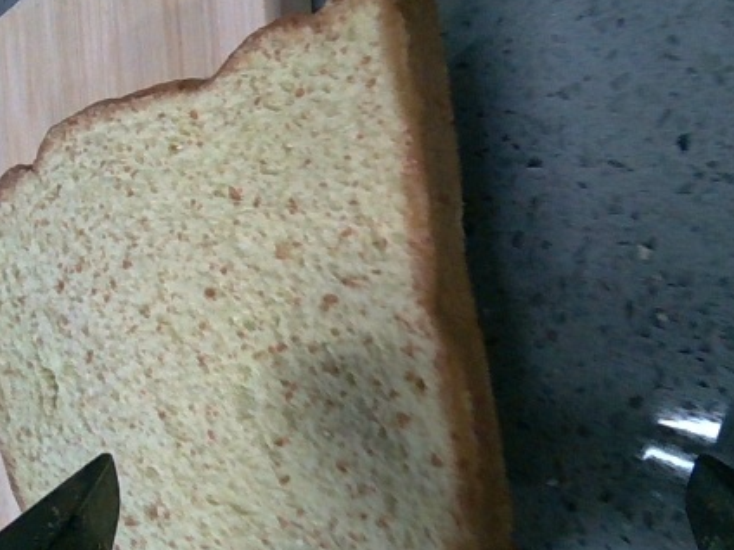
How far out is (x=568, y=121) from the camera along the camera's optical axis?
0.421 ft

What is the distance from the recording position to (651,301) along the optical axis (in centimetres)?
12.1

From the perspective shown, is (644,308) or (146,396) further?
(146,396)

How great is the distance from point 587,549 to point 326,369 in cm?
6.0

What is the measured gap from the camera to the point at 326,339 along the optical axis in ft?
0.411

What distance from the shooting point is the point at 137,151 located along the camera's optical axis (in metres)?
0.149

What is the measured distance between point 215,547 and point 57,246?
0.268 feet

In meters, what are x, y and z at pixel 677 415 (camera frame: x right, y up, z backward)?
(0.053, -0.024, -0.118)

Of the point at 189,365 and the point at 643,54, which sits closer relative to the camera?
the point at 643,54

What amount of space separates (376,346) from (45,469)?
10.7 cm

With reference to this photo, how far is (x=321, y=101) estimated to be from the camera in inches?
4.88

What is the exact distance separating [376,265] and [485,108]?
0.137 feet

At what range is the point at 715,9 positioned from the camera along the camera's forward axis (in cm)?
11.5

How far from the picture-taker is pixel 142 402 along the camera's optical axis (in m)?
0.150

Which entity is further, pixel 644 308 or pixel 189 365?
pixel 189 365

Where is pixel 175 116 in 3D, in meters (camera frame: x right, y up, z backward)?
(-0.040, 0.033, -0.143)

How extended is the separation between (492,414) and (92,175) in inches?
4.08

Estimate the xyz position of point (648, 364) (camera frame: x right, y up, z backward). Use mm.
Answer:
(49, -16, -121)

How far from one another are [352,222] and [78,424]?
9.2 centimetres

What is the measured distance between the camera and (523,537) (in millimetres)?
135

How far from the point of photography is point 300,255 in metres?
0.127
